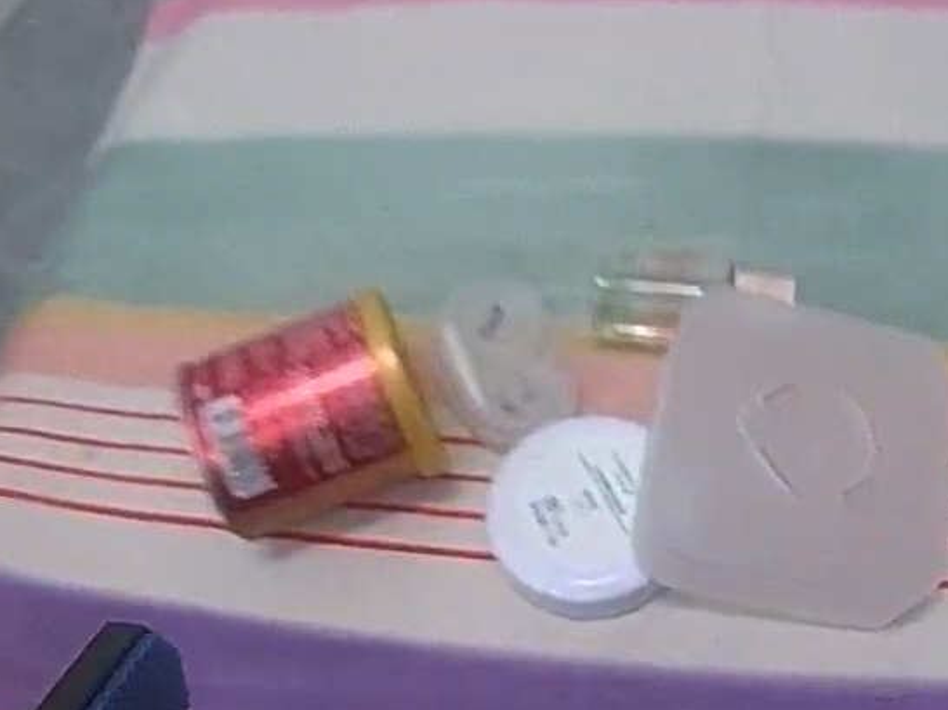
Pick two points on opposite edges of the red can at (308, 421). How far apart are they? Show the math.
Real size ≈ 5.0 cm
Opposite edges: (274, 329), (338, 502)
Apparent size = √((338 - 274)² + (502 - 329)²) = 184 px
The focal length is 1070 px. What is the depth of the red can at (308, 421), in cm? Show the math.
Depth = focal length × real size / apparent size = 1070 × 5.0 / 184 = 29.1 cm
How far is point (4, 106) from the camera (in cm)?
119.6
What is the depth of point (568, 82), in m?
0.41
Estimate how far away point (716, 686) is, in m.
0.27
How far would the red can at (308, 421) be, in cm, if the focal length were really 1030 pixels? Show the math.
Depth = focal length × real size / apparent size = 1030 × 5.0 / 184 = 28.0 cm
